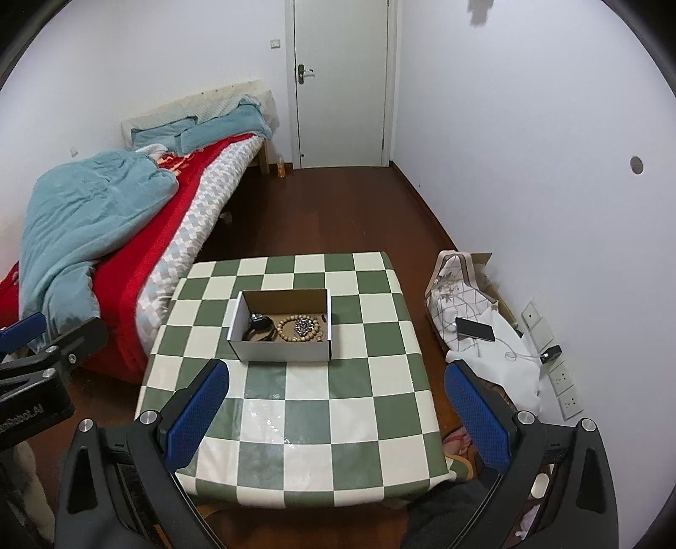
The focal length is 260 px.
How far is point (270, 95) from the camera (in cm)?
169.0
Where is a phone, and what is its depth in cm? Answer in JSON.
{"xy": [468, 328], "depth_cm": 77.5}
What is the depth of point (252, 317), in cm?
52.0
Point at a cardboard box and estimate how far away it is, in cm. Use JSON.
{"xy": [275, 303], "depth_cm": 51.2}
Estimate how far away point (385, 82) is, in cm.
169.6
